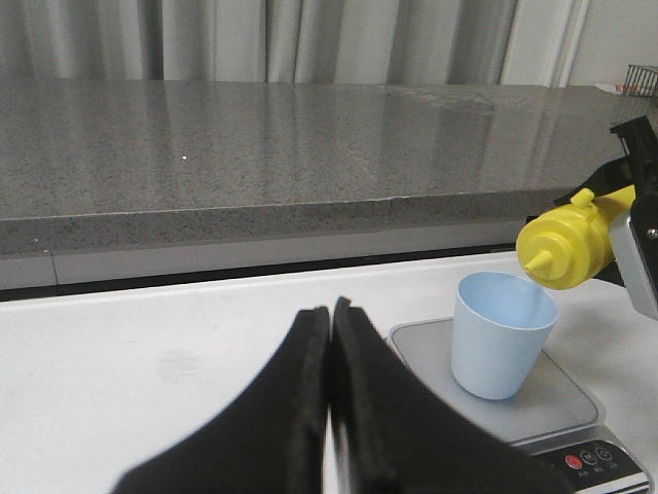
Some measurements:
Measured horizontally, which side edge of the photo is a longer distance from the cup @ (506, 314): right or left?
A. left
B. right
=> A
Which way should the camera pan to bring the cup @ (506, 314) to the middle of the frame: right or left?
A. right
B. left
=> A
